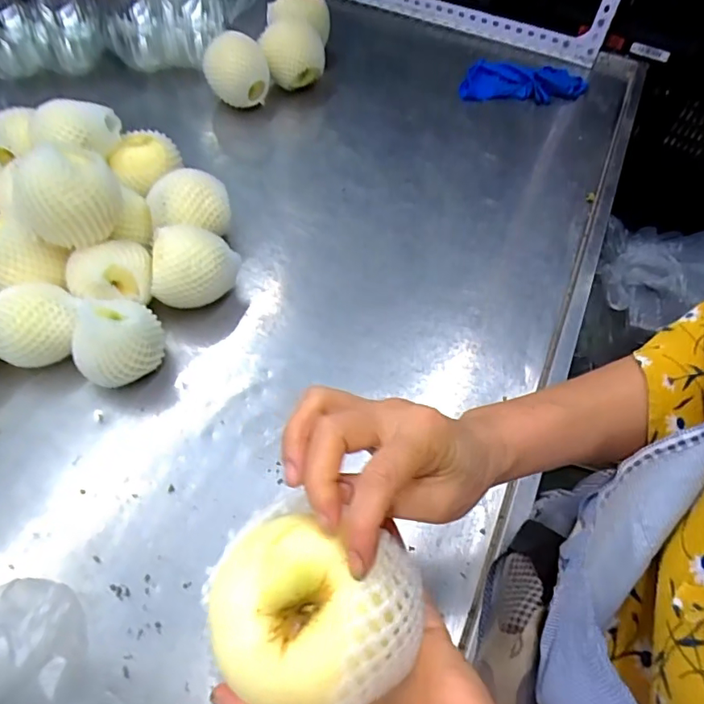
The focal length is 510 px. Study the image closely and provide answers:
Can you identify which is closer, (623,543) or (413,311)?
(623,543)

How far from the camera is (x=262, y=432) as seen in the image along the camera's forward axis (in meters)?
0.514

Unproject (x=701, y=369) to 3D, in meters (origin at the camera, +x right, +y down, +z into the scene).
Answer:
(0.223, 0.011, 0.325)

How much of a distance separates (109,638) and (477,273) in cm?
55.9

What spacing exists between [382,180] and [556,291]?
0.316 metres

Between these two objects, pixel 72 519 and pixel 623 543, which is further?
pixel 72 519

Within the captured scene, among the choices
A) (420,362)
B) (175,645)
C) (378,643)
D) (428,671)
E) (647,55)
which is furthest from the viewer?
(647,55)

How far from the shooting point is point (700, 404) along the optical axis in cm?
31.9

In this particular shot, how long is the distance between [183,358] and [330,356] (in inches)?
6.50

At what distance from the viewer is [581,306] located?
61.4cm

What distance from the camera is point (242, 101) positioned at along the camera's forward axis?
853 millimetres

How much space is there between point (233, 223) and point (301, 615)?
571mm

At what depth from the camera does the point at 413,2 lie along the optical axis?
44.37 inches

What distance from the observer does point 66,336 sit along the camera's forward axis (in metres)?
0.519

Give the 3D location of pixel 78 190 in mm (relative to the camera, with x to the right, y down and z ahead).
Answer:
(-271, -160, 506)

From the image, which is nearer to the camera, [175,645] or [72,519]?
[175,645]

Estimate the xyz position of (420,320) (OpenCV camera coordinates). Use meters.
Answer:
(0.084, -0.039, 0.625)

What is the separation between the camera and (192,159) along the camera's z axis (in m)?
0.760

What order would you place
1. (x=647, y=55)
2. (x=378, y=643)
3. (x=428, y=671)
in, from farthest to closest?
(x=647, y=55)
(x=428, y=671)
(x=378, y=643)

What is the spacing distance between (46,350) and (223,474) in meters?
0.221

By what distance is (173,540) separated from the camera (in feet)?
1.488

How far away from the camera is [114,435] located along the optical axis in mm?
510

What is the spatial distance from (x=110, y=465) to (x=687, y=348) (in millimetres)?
492
